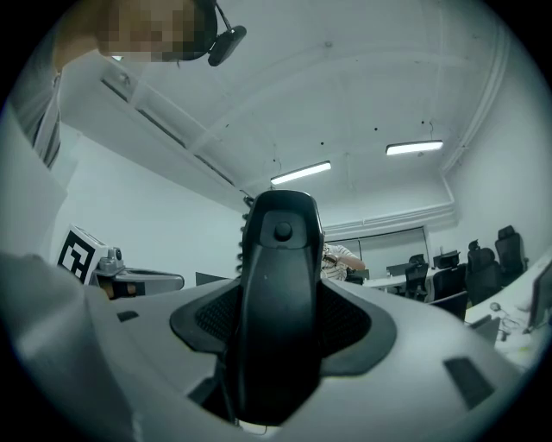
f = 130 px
Q1. quick q: pixel (x=379, y=172) under 1 m from the cam?
A1. no

Q2. Give the depth of pixel (x=185, y=211) relative to the camera. I need it in metres.
A2. 2.02

Q3. Need to know if pixel (x=357, y=281) is further from the camera than pixel (x=387, y=237).
A3. no

Q4. Could you estimate how far pixel (x=260, y=148) is from the camera (metres)?
A4. 2.48

